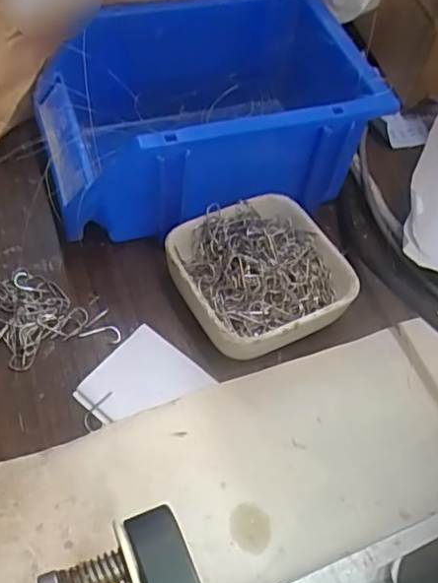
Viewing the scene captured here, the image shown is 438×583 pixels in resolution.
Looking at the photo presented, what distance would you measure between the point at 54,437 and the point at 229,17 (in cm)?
27.2

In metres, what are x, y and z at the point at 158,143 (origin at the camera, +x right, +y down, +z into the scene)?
(-0.029, -0.071, 0.285)

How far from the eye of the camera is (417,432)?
0.934 ft

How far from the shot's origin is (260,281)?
303 mm

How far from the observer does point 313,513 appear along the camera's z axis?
26.3 centimetres

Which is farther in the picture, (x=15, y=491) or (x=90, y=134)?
(x=90, y=134)

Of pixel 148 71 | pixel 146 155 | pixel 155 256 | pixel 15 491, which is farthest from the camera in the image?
pixel 148 71

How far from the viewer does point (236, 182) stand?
1.072 feet

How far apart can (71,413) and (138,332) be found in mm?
53

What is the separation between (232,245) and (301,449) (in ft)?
0.364

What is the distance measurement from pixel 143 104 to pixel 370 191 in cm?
15.4

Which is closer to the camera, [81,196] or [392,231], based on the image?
[81,196]

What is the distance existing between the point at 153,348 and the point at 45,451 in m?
0.073

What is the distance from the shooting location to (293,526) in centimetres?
25.9

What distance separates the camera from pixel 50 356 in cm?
30.0

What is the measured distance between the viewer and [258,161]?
320mm

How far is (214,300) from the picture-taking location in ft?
1.014

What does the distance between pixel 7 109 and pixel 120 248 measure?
0.389 ft

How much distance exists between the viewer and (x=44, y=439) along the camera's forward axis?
271 millimetres

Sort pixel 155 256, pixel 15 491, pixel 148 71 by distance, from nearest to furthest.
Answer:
pixel 15 491 → pixel 155 256 → pixel 148 71

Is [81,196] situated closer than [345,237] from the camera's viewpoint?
Yes

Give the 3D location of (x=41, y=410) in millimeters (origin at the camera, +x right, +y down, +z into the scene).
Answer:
(-86, 58, 281)

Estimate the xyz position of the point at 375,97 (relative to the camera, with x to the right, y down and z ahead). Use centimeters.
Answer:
(8.2, -10.2, 32.0)
